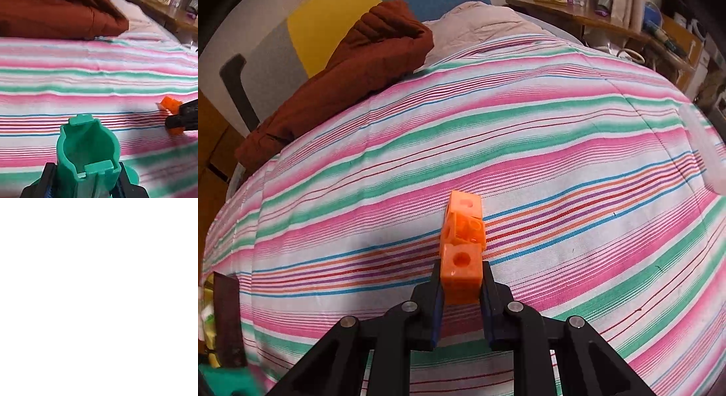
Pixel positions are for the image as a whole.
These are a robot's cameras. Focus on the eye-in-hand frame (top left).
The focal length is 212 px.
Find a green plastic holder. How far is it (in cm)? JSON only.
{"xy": [87, 167], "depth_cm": 8.8}
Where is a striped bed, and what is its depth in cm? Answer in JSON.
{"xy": [20, 92], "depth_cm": 27.1}
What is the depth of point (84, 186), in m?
0.09
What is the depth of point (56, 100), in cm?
27.5
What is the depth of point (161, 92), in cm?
36.3
